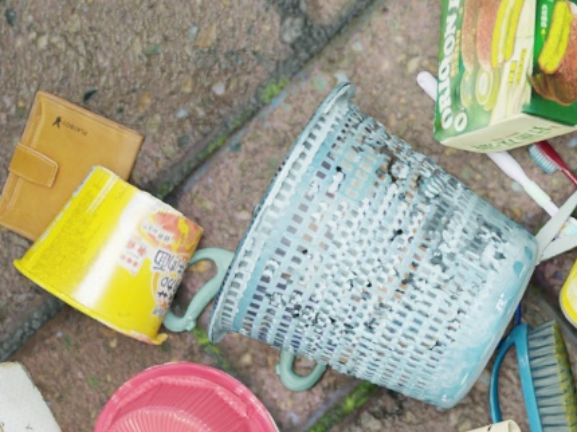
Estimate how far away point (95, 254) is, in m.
0.996
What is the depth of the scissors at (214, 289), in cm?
108.2
